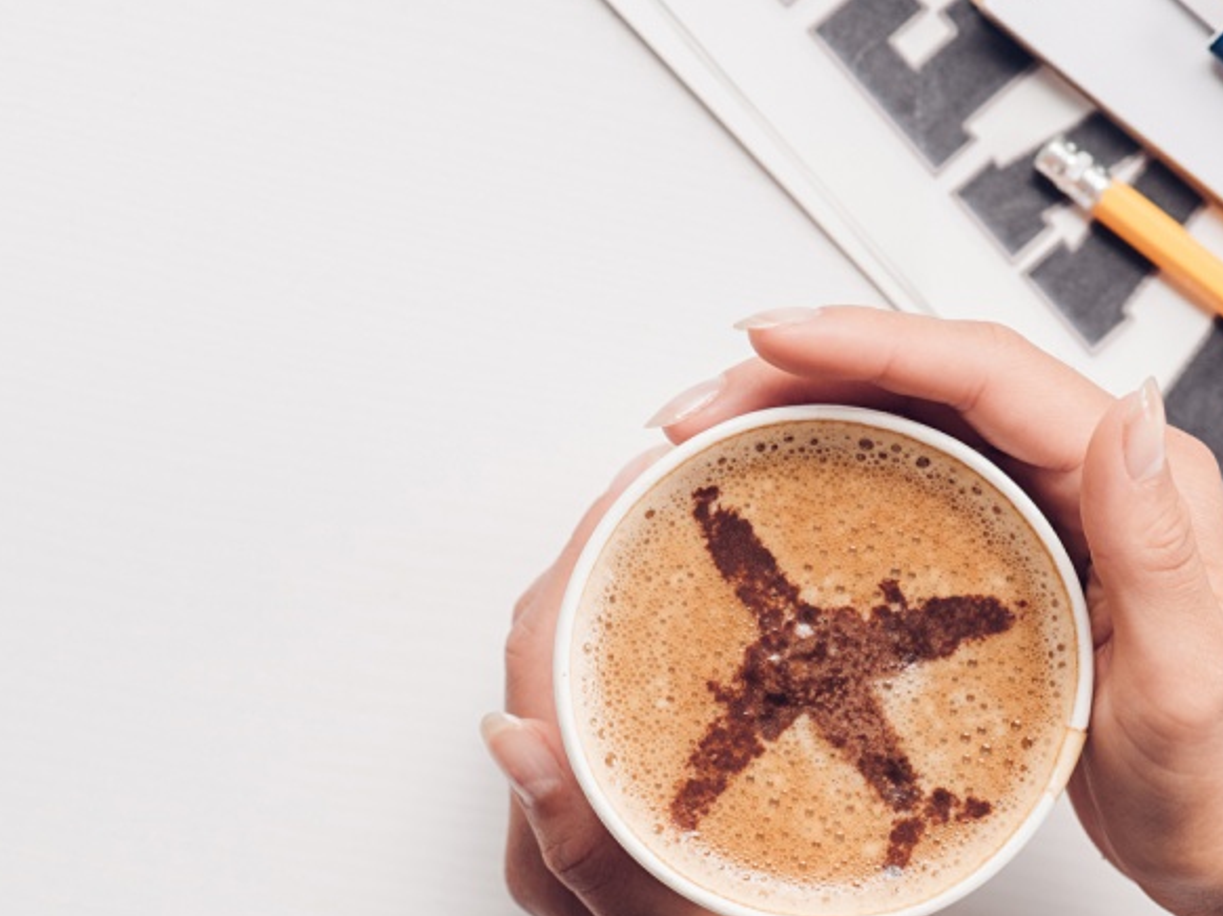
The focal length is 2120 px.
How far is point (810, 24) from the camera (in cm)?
41.2
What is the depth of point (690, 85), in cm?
41.2
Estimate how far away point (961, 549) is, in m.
0.33
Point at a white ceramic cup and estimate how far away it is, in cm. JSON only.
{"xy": [702, 450], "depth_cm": 32.6}
